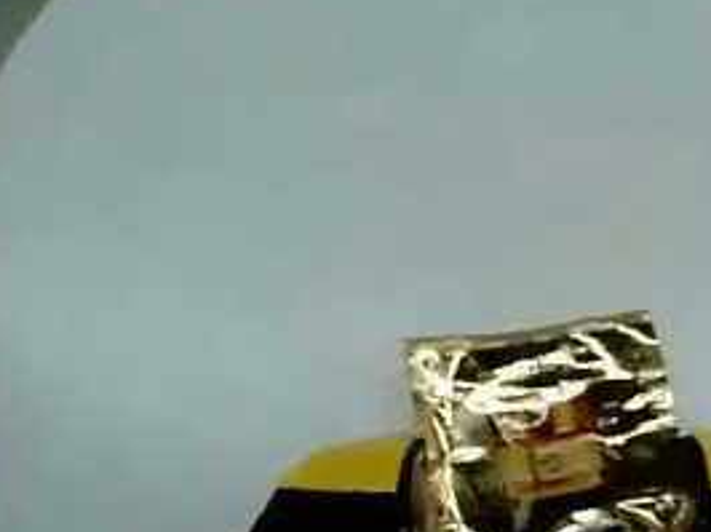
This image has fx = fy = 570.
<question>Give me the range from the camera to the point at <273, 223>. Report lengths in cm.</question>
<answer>Maybe 19.3 centimeters.</answer>
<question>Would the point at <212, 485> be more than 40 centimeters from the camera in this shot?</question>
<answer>No</answer>
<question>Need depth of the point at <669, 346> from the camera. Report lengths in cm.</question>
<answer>14.0 centimeters, roughly.</answer>
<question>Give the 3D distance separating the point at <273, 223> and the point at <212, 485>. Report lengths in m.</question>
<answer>Close to 0.088 meters.</answer>
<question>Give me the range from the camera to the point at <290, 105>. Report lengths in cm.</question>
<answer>The depth is 21.9 centimeters.</answer>
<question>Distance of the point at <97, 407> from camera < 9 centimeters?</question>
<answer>No</answer>
